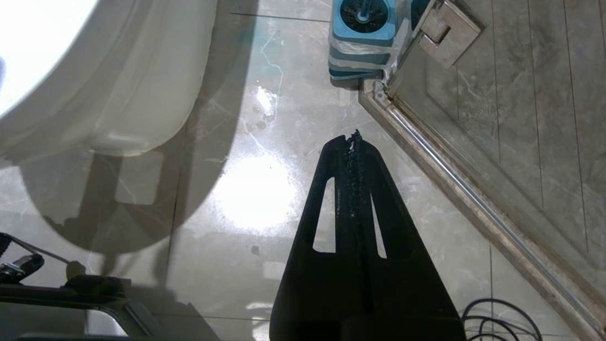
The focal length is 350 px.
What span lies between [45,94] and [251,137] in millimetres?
414

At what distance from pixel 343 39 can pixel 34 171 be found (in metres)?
0.601

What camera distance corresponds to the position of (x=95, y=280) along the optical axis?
1.890 ft

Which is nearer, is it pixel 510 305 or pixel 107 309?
pixel 107 309

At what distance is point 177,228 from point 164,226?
2.5cm

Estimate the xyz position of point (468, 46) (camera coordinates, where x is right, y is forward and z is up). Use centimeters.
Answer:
(19.3, 40.7, 14.4)

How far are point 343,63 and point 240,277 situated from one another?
1.368 ft

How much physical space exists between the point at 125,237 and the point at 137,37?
392 mm

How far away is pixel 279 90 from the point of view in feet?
2.350

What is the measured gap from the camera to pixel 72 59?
0.303 m

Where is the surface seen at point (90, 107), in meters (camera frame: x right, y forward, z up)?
(-0.213, 0.365, 0.064)

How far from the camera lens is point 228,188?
2.211ft

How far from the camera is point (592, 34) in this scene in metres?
0.306

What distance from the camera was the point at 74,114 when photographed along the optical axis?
34.8 centimetres

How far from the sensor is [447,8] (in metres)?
0.384

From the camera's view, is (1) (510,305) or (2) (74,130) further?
(1) (510,305)

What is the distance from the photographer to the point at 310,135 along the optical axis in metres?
0.703

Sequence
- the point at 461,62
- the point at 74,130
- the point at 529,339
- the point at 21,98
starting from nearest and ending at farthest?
the point at 21,98
the point at 74,130
the point at 461,62
the point at 529,339

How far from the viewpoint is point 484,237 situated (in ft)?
2.182

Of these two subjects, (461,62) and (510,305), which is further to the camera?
(510,305)

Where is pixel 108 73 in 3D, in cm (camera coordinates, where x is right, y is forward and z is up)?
(-19.5, 36.5, 9.7)

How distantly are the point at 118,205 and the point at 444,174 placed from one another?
0.598 m

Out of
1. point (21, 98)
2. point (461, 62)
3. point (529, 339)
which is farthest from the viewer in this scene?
point (529, 339)
